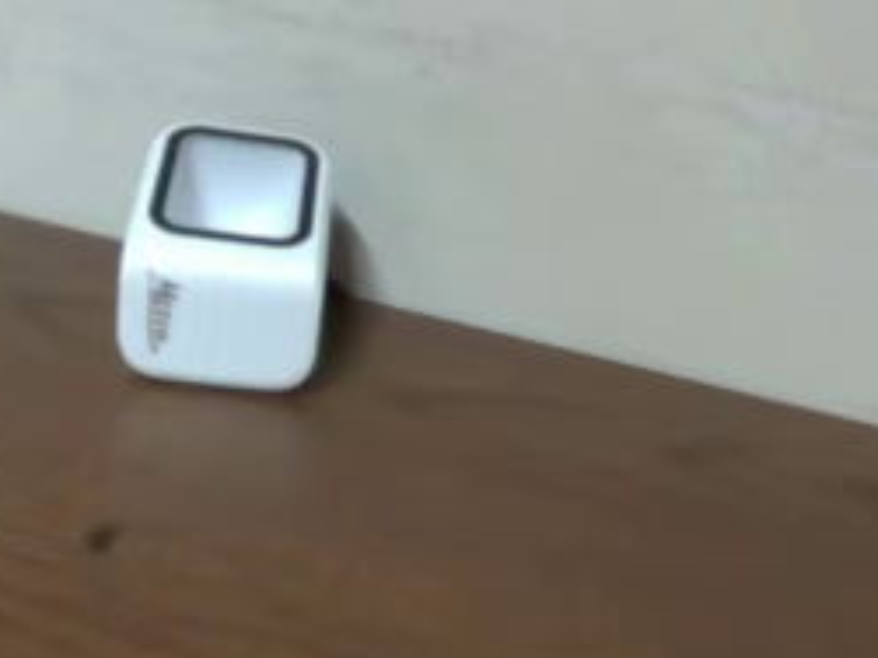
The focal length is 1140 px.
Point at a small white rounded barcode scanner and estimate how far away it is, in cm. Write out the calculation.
Pixel: (222, 260)
Endpoints: (122, 246), (324, 266)
Size in the image = sqrt((324 - 122)^2 + (266 - 246)^2) = 203 px
Physical size: about 8.6 cm
Distance from the camera = focal length * physical size / size in the image = 1140 * 8.6 / 203 = 48.3 cm
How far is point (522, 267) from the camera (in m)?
0.598
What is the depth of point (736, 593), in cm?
44.1
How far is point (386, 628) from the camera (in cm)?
38.6
